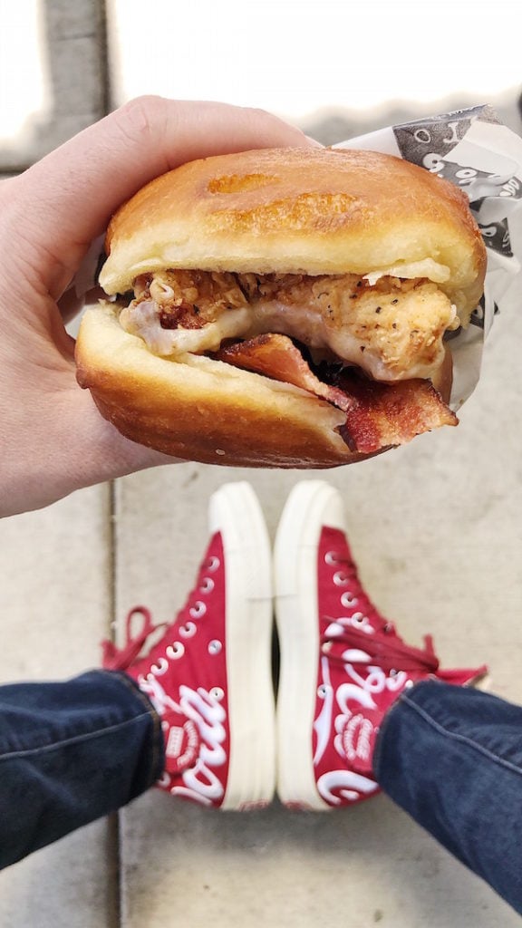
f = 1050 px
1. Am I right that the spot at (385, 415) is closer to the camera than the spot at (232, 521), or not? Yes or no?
yes
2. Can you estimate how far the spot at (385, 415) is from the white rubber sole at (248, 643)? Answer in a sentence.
It comes to 44.2 centimeters.
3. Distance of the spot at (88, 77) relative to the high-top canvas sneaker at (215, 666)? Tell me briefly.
52.3 centimeters or so.
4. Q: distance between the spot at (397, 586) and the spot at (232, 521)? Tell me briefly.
About 15.4 centimeters, straight-line.
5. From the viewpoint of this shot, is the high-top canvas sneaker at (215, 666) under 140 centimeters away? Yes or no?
yes
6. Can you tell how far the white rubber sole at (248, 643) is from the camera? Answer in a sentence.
The camera is 86.3 centimeters from the white rubber sole at (248, 643).
